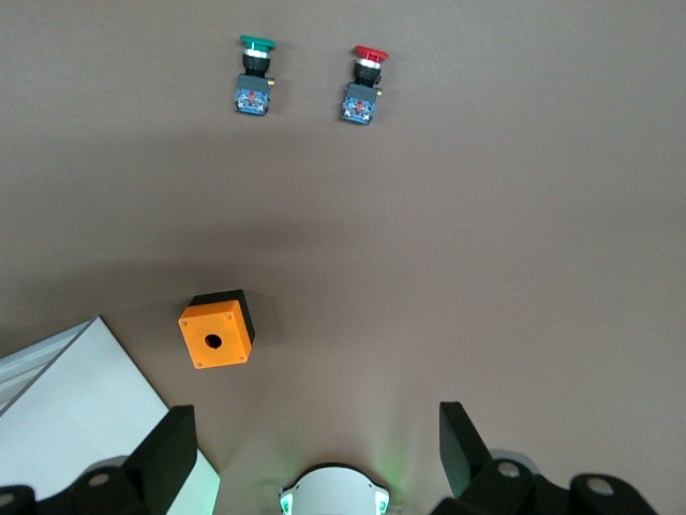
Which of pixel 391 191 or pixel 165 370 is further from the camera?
pixel 165 370

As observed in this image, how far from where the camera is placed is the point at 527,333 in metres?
0.611

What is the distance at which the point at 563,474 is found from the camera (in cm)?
72.6

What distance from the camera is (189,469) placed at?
142mm

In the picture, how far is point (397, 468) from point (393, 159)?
52.7 cm

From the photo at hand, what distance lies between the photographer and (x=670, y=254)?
56.5 centimetres

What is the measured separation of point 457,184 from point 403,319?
0.671 ft

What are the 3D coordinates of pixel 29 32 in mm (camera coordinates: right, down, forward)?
(-347, -248, 452)

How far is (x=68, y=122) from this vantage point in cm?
48.9

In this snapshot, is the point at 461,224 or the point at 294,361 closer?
the point at 461,224

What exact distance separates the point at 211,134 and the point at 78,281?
0.285 m

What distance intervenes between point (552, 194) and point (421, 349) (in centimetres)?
28.0

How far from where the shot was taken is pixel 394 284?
0.577m

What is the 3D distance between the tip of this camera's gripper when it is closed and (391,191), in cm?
39.6

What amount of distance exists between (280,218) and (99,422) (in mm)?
339

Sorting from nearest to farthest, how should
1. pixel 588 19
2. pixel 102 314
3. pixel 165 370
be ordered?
pixel 588 19
pixel 102 314
pixel 165 370

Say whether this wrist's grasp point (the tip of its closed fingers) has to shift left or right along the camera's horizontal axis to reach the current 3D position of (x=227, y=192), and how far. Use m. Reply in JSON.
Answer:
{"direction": "left", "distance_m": 0.138}

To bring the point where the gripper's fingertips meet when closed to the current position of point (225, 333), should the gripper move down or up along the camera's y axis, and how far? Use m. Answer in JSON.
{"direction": "down", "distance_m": 0.035}

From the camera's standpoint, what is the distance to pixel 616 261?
568 millimetres

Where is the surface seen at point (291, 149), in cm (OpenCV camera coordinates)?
(-6.6, -13.3, 50.5)

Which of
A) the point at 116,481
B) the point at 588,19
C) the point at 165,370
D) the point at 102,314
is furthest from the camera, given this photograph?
the point at 165,370

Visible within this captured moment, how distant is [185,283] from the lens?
57.2 cm

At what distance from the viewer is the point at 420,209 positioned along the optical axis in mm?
536

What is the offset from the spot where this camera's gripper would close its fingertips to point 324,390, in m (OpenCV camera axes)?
(-0.022, 0.144, 0.483)

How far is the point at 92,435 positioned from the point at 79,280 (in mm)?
207

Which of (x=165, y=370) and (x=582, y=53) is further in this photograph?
(x=165, y=370)

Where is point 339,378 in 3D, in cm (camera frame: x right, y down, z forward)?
(-1.0, 18.3, 63.8)
